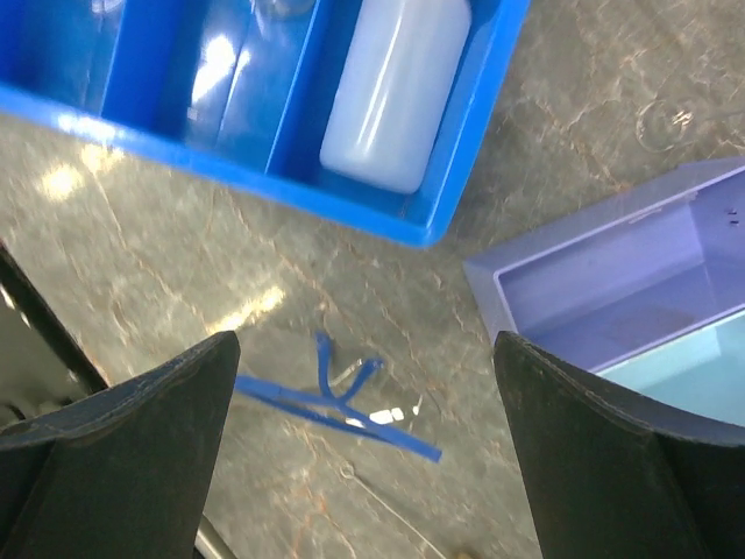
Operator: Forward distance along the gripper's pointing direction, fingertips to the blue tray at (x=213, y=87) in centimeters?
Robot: Close to 18.5 cm.
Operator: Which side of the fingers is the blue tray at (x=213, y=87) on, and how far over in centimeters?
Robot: It's 9.1 cm to the left.
